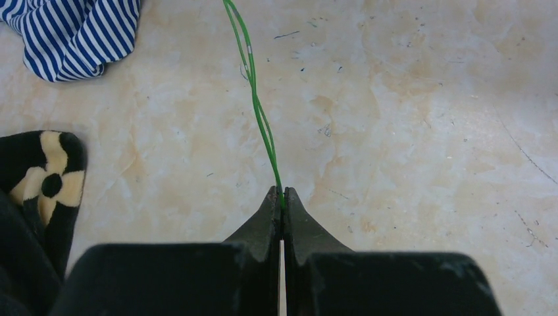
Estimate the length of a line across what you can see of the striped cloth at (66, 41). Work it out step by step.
Real size ≈ 11.0 cm
Opposite edges: (24, 41), (134, 41)
Size in pixels = 134 - 24 = 110 px
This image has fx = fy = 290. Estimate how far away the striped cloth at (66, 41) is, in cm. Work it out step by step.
Depth = focal length × real size / size in pixels = 290 × 11.0 / 110 = 29.0 cm
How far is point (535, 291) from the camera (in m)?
0.208
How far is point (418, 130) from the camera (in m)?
0.237
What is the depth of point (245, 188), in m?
0.268
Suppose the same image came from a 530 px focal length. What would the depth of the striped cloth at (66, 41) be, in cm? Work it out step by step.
Depth = focal length × real size / size in pixels = 530 × 11.0 / 110 = 53.0 cm
